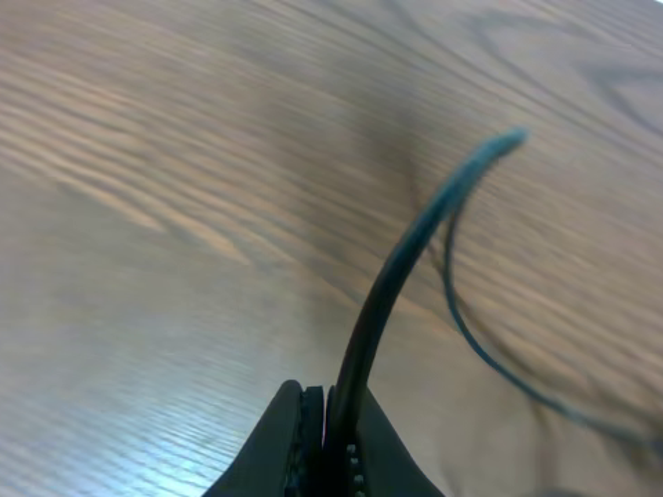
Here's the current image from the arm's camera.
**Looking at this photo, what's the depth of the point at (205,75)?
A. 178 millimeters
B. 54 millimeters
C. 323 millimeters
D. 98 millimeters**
C

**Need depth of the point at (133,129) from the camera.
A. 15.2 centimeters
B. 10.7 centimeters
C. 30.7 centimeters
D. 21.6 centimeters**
C

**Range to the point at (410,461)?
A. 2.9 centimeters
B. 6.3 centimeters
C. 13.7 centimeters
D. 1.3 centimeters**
B

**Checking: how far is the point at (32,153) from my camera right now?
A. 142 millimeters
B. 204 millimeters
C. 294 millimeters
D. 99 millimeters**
C

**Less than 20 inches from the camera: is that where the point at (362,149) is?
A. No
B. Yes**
B

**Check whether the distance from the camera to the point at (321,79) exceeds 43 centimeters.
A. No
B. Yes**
A

